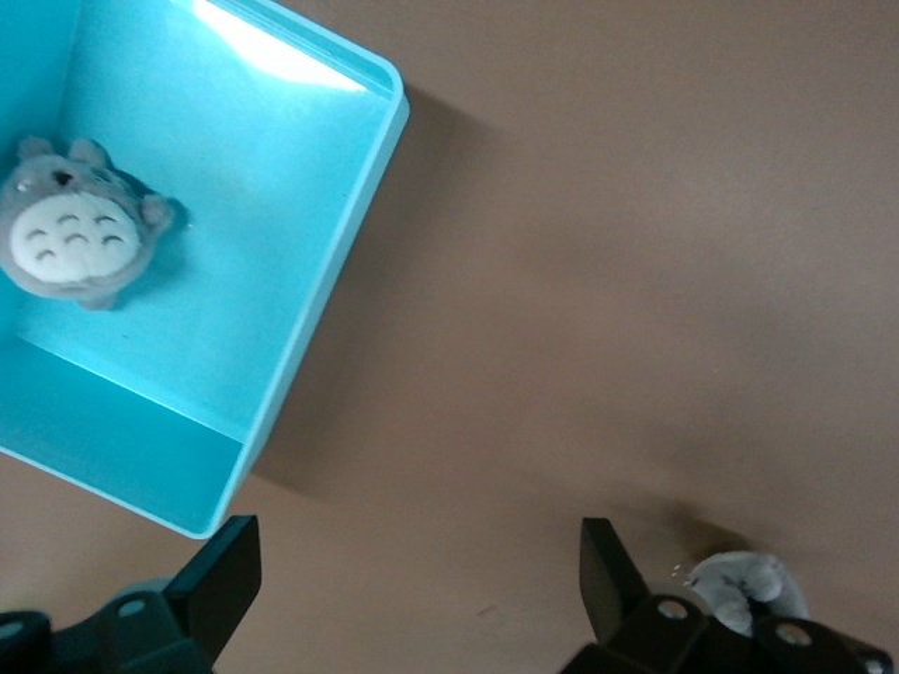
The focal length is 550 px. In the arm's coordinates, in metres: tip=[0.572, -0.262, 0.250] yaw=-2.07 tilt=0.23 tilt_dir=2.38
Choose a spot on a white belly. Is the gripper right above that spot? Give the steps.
White belly: at (73, 242)
Where the gripper would land: (459, 321)
Gap right in the picture ~ -0.234 m
Gap up in the picture ~ 0.072 m
Picture right, in the arm's axes = (cos(yaw), sin(yaw)) = (cos(-2.07), sin(-2.07)) = (-0.479, -0.878)
Picture up, in the arm's axes = (-sin(yaw), cos(yaw)) = (0.878, -0.479)
Move = gap right * picture right + gap up * picture up = -0.234 * (-0.479, -0.878) + 0.072 * (0.878, -0.479) = (0.175, 0.171) m
New position = tip + move = (0.572, -0.262) + (0.175, 0.171) = (0.747, -0.091) m
Distance to move = sqrt(0.175**2 + 0.171**2) = 0.245 m
Lined up (within 0.02 m)? 0.245 >= 0.02, so no
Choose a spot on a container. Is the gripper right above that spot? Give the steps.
Container: at (326, 266)
Where the gripper would land: (459, 321)
Gap right in the picture ~ -0.066 m
Gap up in the picture ~ 0.060 m
Picture right, in the arm's axes = (cos(yaw), sin(yaw)) = (cos(-2.07), sin(-2.07)) = (-0.479, -0.878)
Picture up, in the arm's axes = (-sin(yaw), cos(yaw)) = (0.878, -0.479)
Move = gap right * picture right + gap up * picture up = -0.066 * (-0.479, -0.878) + 0.060 * (0.878, -0.479) = (0.084, 0.029) m
New position = tip + move = (0.572, -0.262) + (0.084, 0.029) = (0.656, -0.233) m
Distance to move = sqrt(0.084**2 + 0.029**2) = 0.089 m
Lined up (within 0.02 m)? 0.089 >= 0.02, so no
